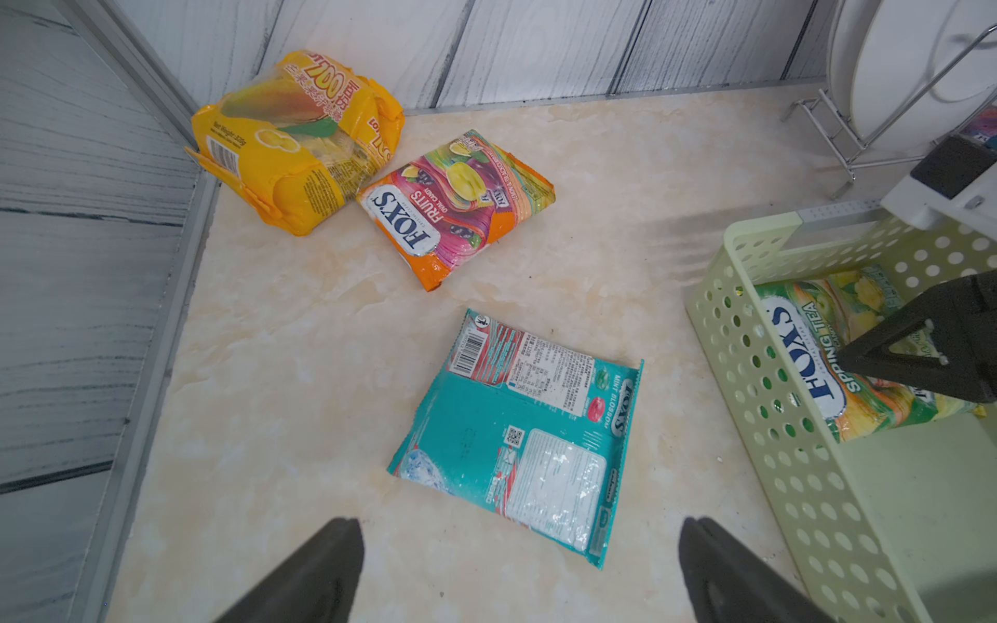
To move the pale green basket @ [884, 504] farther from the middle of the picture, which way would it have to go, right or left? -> right
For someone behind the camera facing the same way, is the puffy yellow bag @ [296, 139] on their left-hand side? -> yes
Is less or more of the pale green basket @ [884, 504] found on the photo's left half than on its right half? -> less
